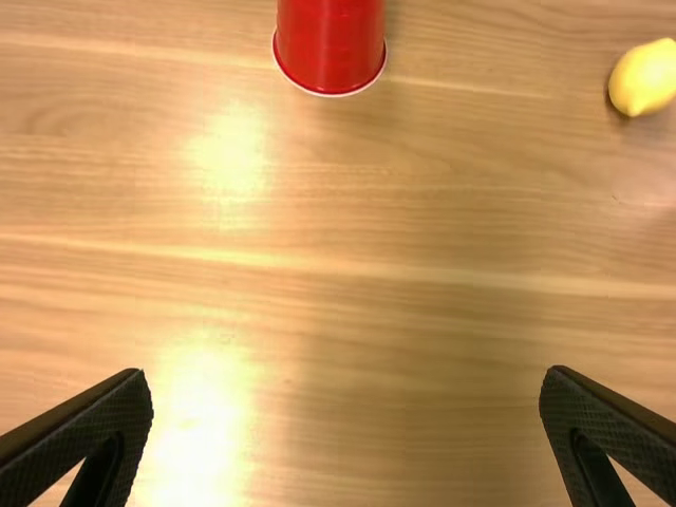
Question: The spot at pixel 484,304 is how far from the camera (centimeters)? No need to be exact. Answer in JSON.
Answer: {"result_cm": 30}

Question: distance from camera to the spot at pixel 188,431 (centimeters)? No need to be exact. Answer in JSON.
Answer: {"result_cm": 26}

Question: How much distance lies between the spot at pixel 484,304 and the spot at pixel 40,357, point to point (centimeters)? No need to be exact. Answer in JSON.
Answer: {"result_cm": 30}

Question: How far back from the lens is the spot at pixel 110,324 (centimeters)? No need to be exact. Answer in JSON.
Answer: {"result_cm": 28}

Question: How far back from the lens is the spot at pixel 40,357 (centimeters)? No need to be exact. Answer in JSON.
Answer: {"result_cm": 27}

